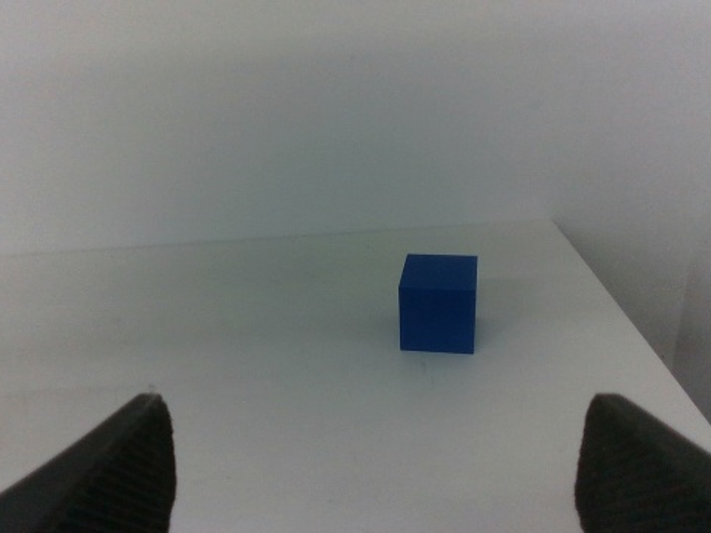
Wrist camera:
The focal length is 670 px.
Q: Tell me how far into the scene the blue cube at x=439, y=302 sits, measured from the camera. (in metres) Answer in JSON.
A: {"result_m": 0.443}
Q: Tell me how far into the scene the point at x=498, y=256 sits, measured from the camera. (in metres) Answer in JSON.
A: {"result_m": 0.596}
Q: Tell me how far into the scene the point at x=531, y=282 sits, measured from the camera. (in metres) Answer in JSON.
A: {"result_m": 0.550}
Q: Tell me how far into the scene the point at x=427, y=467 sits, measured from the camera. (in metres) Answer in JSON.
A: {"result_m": 0.363}
